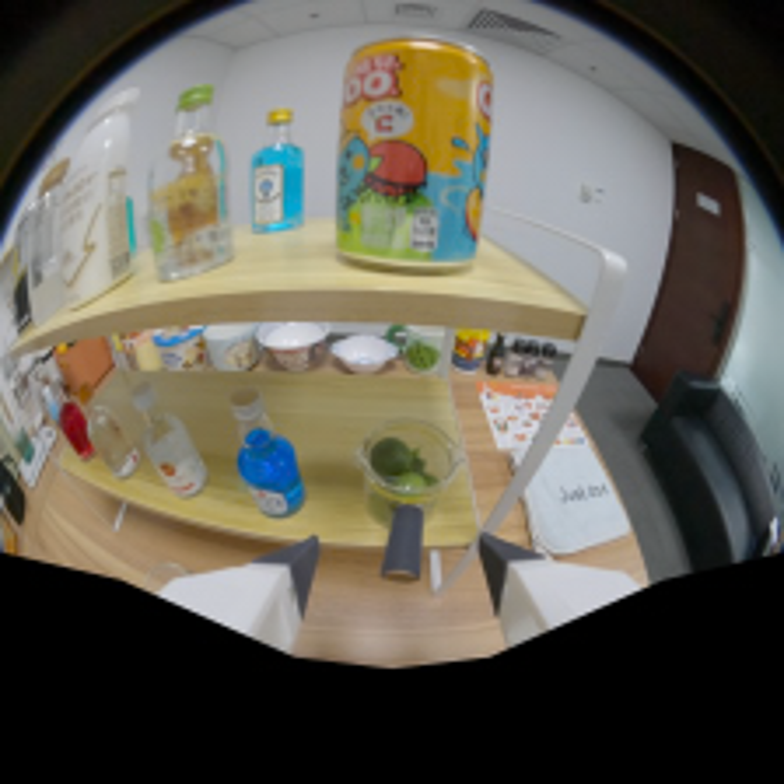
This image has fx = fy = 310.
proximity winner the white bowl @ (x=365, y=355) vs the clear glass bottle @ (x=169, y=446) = clear glass bottle
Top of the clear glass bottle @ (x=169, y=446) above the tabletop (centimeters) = 25.6
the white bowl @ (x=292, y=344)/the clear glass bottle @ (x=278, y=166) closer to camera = clear glass bottle
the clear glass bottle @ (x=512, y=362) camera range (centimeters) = 61.7
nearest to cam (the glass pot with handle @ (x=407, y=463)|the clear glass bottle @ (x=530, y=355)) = glass pot with handle
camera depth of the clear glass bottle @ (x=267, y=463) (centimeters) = 16.7
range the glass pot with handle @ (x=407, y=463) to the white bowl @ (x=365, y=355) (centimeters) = 48.6
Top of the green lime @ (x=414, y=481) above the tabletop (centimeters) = 21.7
